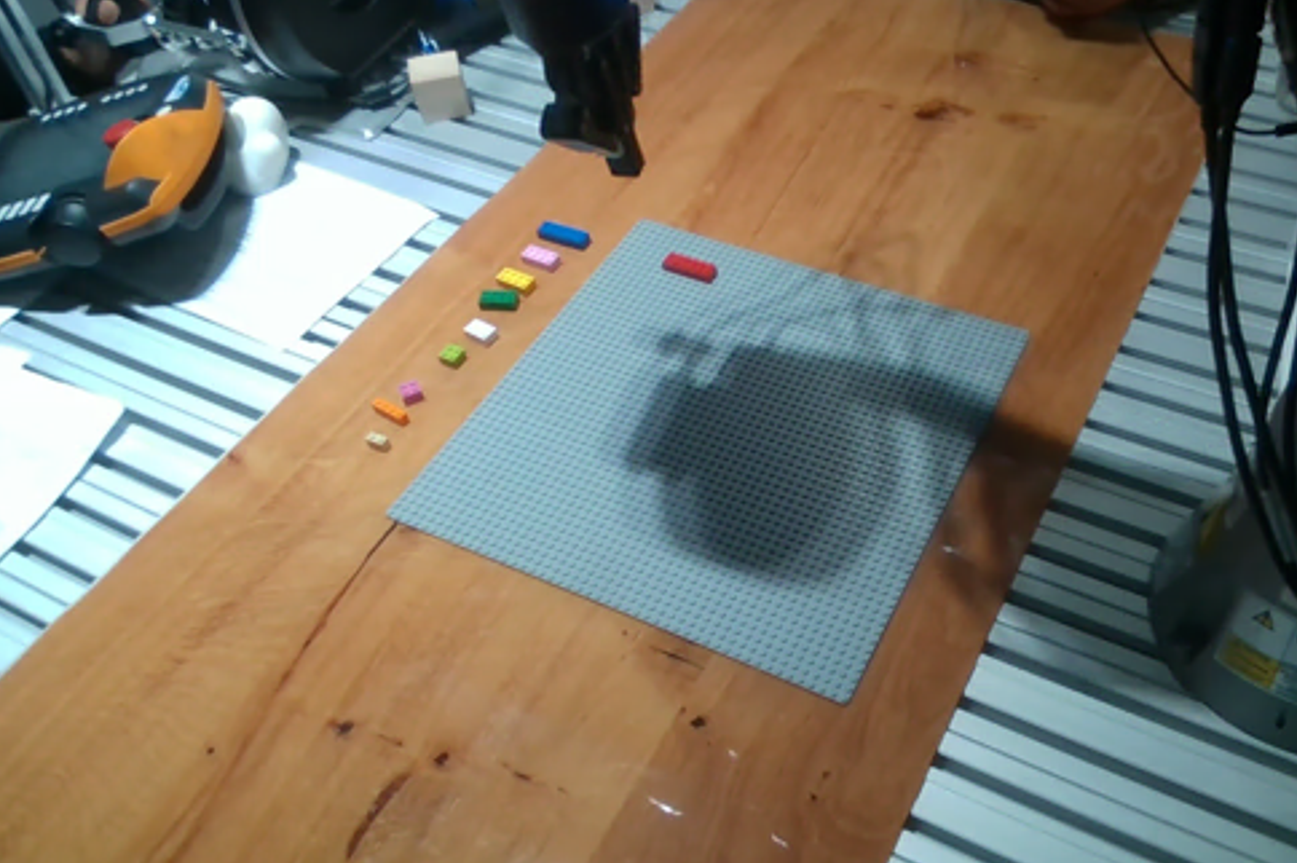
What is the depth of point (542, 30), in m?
0.717
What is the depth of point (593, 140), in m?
0.769
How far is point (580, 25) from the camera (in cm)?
71.5
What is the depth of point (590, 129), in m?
0.764
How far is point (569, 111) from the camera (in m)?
0.751
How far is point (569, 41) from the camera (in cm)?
72.1
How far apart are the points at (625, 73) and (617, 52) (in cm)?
1.9
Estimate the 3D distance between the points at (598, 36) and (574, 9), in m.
0.024
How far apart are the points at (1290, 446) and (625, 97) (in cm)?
46.3
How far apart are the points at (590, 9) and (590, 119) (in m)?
0.104
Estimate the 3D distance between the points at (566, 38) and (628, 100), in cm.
9.6
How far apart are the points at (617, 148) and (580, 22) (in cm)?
11.5
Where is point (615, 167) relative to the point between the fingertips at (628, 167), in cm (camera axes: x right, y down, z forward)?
-0.6, 0.5, -2.3
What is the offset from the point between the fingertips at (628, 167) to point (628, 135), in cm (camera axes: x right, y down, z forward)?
0.2, -1.8, -2.0
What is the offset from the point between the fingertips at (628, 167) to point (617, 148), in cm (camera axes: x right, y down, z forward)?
-0.3, -0.5, -3.5
